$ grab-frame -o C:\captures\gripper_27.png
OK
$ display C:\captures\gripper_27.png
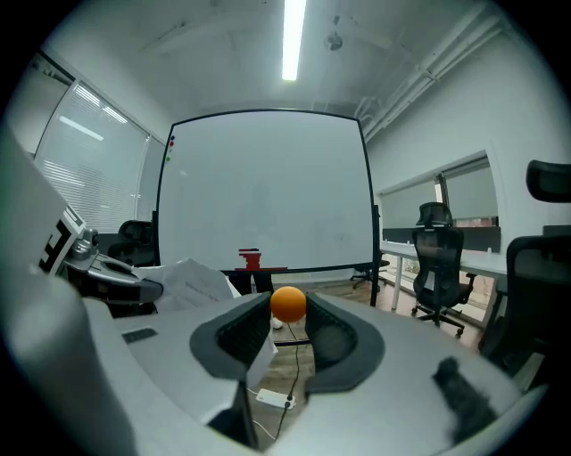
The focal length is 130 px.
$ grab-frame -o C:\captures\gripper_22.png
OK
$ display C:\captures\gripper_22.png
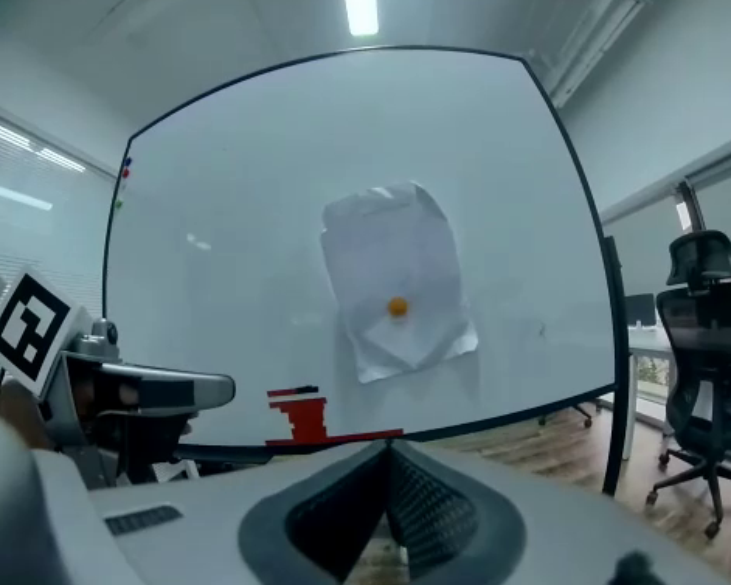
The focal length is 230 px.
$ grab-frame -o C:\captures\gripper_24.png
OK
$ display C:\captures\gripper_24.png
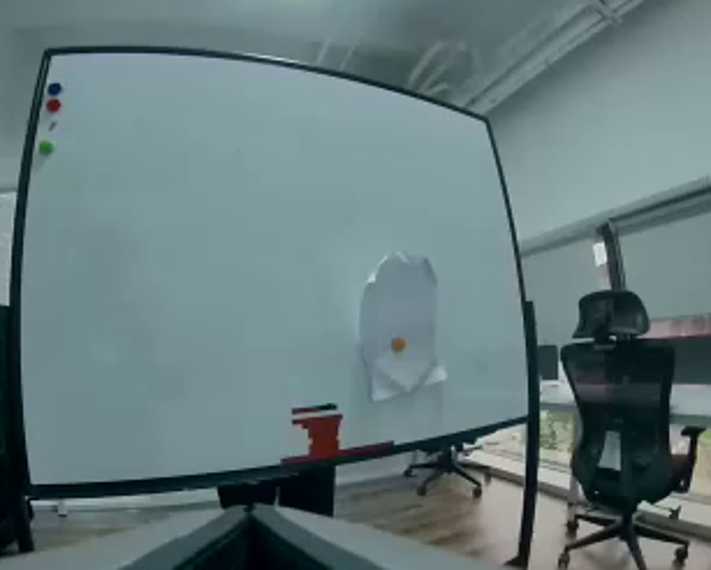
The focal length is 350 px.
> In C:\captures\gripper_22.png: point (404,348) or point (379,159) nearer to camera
point (404,348)
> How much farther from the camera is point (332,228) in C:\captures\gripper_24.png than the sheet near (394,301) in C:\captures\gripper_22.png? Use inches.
14.5 inches
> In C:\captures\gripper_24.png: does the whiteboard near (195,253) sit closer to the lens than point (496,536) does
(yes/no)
yes
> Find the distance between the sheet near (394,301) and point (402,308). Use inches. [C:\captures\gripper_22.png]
around 0.6 inches
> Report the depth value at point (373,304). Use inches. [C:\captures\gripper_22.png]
around 14.8 inches
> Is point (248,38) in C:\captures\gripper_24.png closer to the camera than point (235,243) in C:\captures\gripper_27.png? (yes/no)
no
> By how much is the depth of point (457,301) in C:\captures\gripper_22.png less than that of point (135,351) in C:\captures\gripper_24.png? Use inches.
5.1 inches
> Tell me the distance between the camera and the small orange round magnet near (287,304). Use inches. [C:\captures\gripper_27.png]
around 4.1 inches
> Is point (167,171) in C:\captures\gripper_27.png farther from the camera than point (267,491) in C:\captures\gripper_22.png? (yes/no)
yes
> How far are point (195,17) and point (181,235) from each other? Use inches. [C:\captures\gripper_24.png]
around 99.3 inches
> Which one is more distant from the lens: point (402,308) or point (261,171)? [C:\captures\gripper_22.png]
point (261,171)
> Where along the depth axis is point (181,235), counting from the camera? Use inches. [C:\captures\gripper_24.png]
around 22.8 inches
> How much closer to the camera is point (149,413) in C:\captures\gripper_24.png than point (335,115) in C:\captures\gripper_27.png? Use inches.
7.1 inches
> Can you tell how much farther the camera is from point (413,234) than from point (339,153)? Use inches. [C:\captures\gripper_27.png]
around 14.0 inches
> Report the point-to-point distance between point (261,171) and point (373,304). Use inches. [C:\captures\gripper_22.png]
around 13.9 inches
